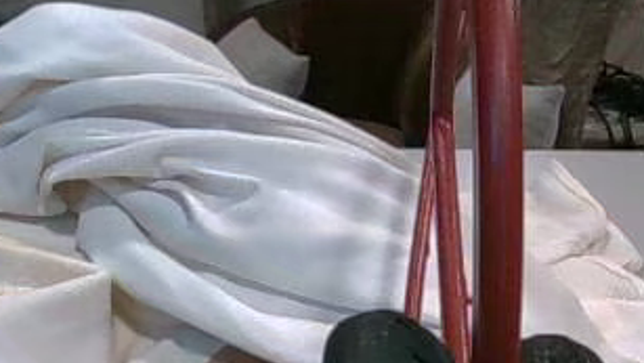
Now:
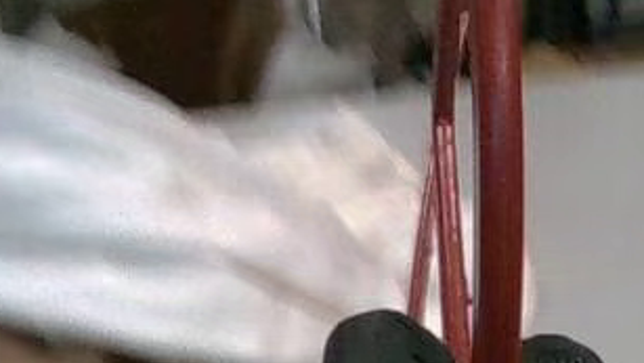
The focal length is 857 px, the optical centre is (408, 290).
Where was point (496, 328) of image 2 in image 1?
on the gripper
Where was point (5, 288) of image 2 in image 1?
[292, 360]
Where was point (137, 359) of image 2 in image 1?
out of view
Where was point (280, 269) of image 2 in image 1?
out of view
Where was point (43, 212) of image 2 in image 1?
[330, 289]
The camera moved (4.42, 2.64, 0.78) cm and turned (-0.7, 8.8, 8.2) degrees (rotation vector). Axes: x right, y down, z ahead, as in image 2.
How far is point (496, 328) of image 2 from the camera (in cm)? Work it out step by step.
In image 1: it moves with the camera, so can't triangulate
Estimated depth ≈ 7.4 cm
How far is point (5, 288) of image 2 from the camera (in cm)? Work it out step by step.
In image 1: (292, 360)
Lens distortion: small
Without the rotation = (292, 360) rotated by (0.7, -8.8, -8.2) degrees = (166, 378)
Disparity in x = 166 - 5 = 161 px
Pixels from centre = 166 - 408 = -242 px
Depth = (focal length × move right - pixels from centre × move ahead) / disparity = (857 × 4.42 - (-242) × 0.78) / 161 = (3787.94 - (-188.76)) / 161 = 3976.7 / 161 = 24.7 cm
